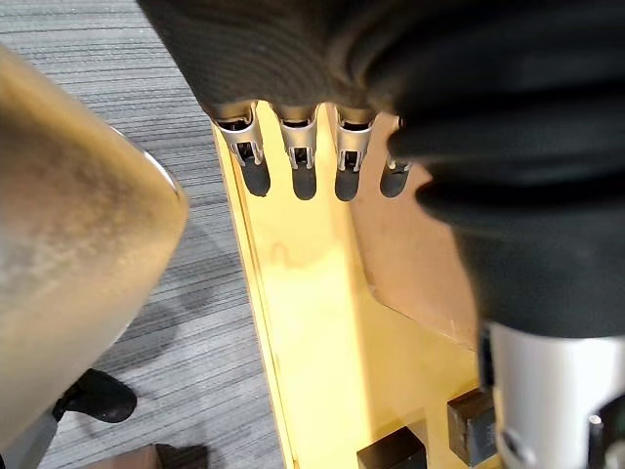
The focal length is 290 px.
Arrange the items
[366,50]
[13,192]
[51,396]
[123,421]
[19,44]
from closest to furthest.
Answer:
[366,50] → [13,192] → [51,396] → [19,44] → [123,421]

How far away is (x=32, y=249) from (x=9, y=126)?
0.040 metres

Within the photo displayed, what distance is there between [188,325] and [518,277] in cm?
61.8

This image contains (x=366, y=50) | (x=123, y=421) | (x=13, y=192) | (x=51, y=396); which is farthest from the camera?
(x=123, y=421)

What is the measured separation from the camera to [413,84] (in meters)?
0.061

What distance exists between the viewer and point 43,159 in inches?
3.97

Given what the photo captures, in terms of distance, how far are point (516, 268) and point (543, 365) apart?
0.98 inches

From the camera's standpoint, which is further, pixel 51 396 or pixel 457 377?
pixel 457 377

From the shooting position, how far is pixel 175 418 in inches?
23.45

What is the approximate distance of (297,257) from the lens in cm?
44.0

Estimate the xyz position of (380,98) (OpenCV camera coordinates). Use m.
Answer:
(0.014, -0.035, 0.072)

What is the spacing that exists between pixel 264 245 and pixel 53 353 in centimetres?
30.9

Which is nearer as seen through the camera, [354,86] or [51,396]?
[354,86]

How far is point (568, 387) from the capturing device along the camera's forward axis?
0.065m

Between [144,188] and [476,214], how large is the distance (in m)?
0.141

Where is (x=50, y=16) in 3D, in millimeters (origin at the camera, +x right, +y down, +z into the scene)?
(-419, -351, 443)

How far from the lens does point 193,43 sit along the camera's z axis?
0.074 metres

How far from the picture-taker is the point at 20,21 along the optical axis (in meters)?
0.431

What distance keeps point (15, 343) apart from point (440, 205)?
0.460ft

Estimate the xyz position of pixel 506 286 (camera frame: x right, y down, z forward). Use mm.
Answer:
(41, 9, 66)

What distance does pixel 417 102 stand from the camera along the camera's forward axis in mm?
64

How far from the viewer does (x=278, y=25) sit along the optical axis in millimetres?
66

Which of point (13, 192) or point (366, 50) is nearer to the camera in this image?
point (366, 50)
